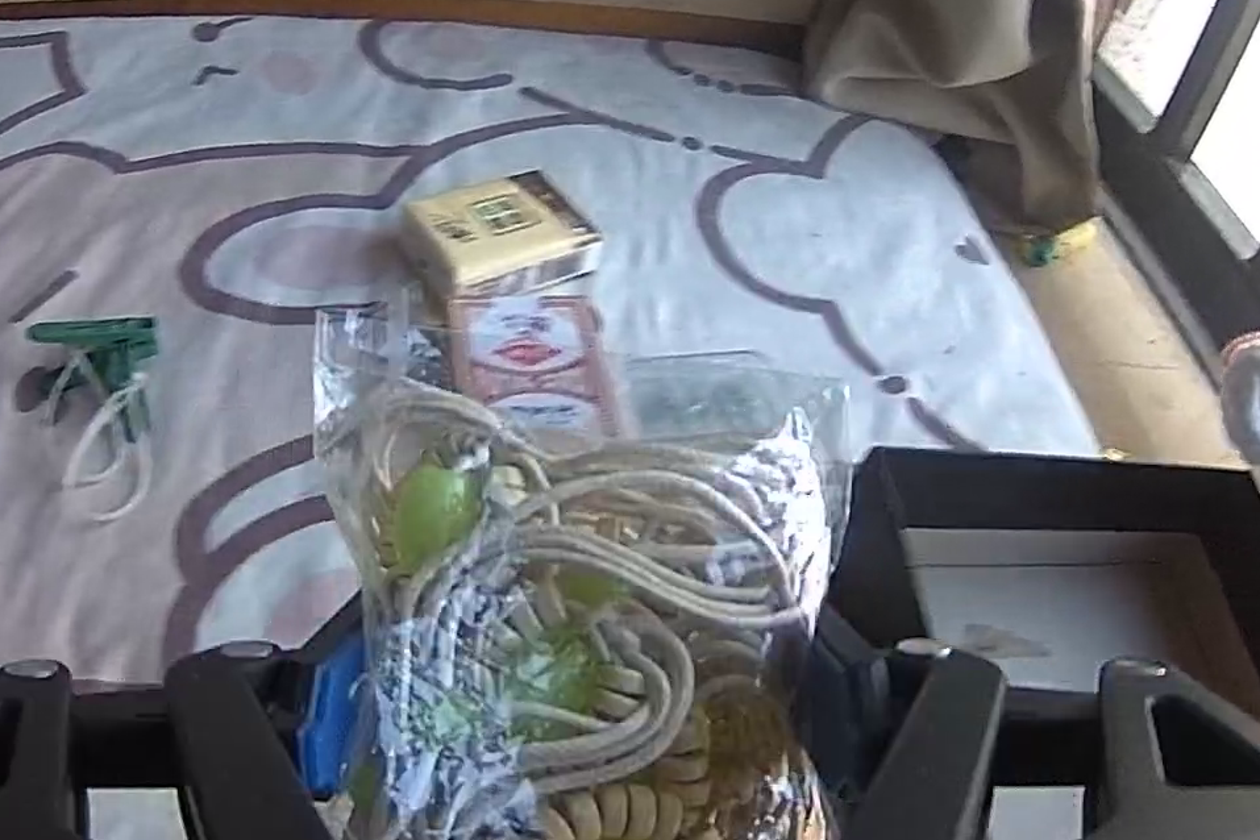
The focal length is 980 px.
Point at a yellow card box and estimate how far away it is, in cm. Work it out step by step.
Location: (511, 233)
Edges: (412, 260), (583, 217)
Apparent size = sqrt((583 - 412)^2 + (260 - 217)^2) = 176 px
Physical size ≈ 7.7 cm
Depth = focal length * physical size / apparent size = 980 * 7.7 / 176 = 42.9 cm
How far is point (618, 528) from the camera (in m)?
0.127
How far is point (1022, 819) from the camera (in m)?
0.262
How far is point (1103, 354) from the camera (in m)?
0.568
